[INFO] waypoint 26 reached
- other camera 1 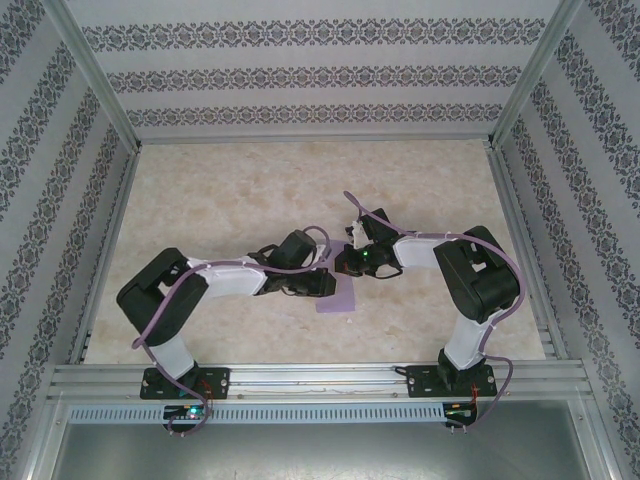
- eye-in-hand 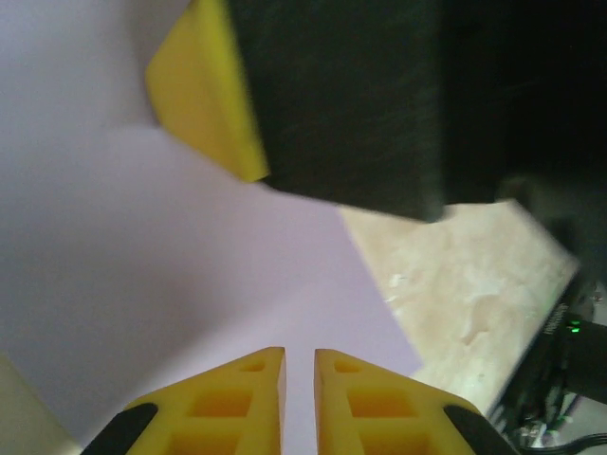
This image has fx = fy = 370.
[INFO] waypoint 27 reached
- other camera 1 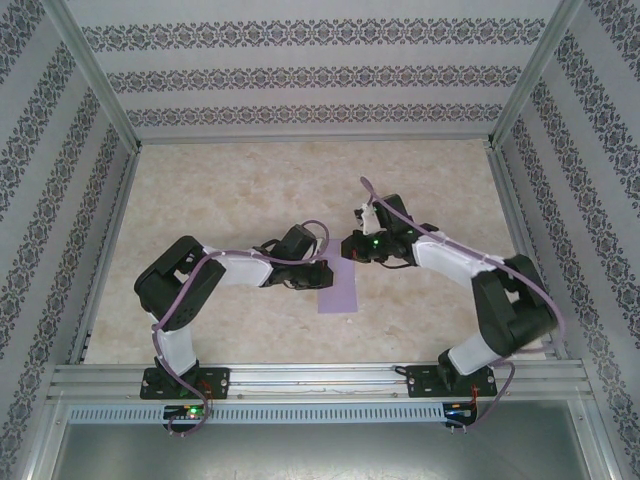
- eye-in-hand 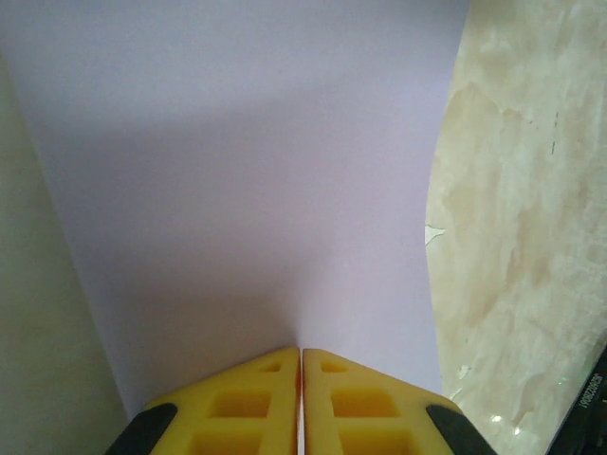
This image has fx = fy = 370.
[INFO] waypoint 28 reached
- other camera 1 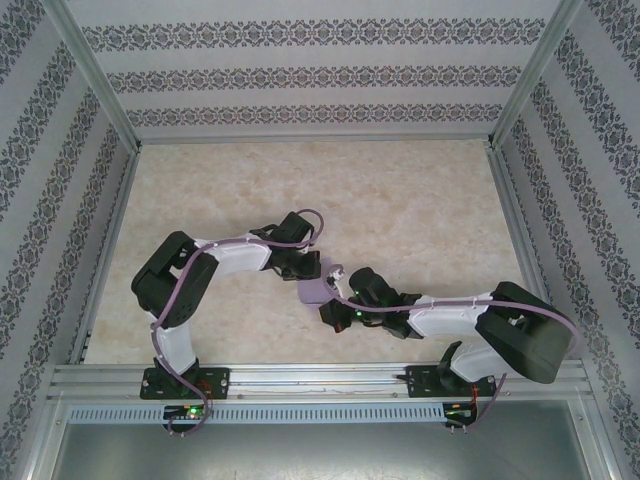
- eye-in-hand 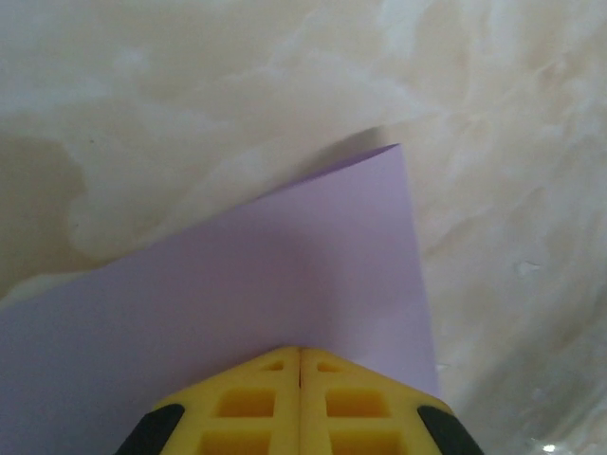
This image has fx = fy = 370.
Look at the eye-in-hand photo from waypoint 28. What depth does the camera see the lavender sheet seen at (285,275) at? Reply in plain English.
Measured from the camera, the lavender sheet seen at (285,275) is 8.6 centimetres away.
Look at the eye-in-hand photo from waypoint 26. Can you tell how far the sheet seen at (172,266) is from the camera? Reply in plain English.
The sheet seen at (172,266) has a depth from the camera of 9.9 centimetres.
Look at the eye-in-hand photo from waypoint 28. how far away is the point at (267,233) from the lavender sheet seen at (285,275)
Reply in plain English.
Measured in 3D, the distance from the lavender sheet seen at (285,275) to the point at (267,233) is 1.1 centimetres.
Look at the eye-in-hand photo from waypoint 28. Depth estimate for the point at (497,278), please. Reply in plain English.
The distance from the camera to the point at (497,278) is 13.2 centimetres.
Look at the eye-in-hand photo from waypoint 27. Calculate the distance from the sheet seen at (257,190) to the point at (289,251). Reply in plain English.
Measured point to point, the sheet seen at (257,190) and the point at (289,251) are 1.7 centimetres apart.
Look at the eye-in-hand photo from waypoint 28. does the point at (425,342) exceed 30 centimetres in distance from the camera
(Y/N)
N
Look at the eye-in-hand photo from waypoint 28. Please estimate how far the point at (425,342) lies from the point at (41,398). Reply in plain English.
The straight-line distance between the point at (425,342) and the point at (41,398) is 10.1 centimetres.
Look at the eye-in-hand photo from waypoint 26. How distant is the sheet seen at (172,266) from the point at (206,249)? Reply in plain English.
Measured in 3D, the distance from the point at (206,249) to the sheet seen at (172,266) is 1.1 centimetres.
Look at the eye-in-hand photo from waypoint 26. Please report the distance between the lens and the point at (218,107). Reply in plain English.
Along the camera's viewing axis, the point at (218,107) is 6.6 centimetres out.
